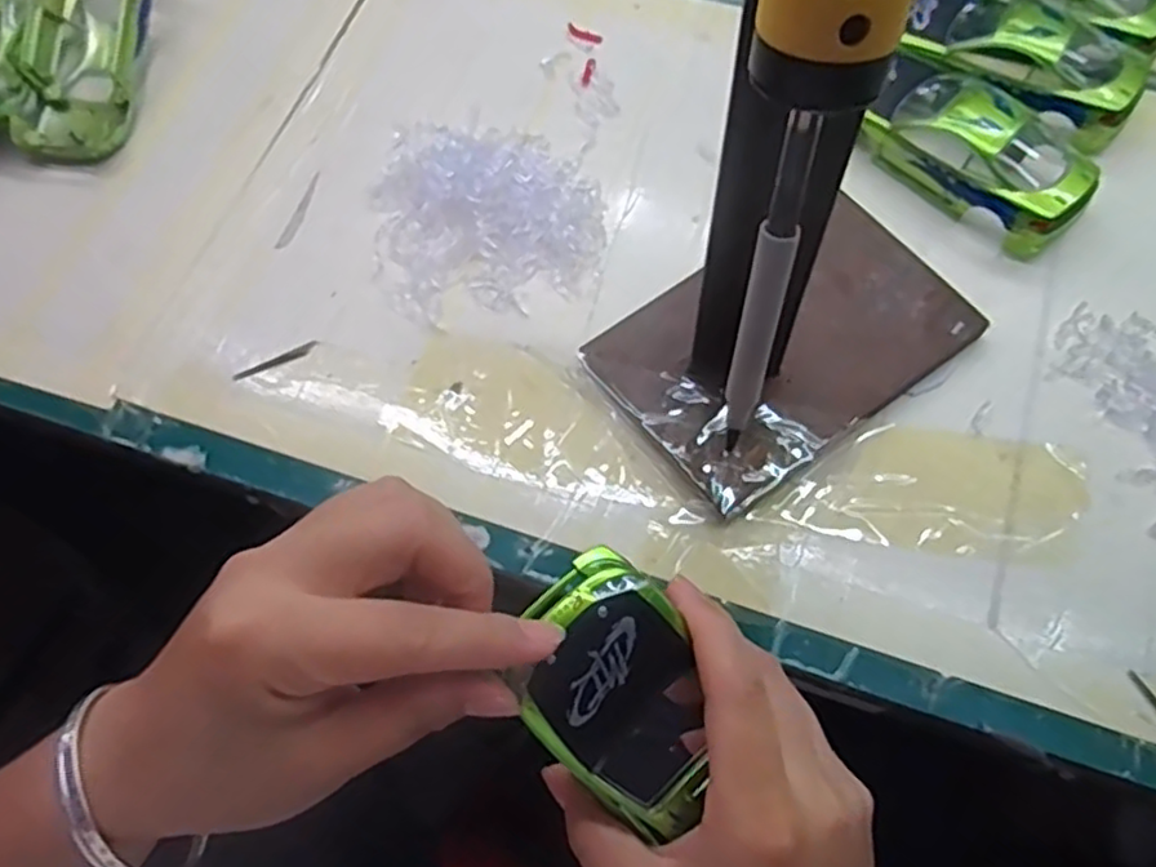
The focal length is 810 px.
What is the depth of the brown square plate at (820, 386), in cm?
35.6
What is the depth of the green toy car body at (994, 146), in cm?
38.0
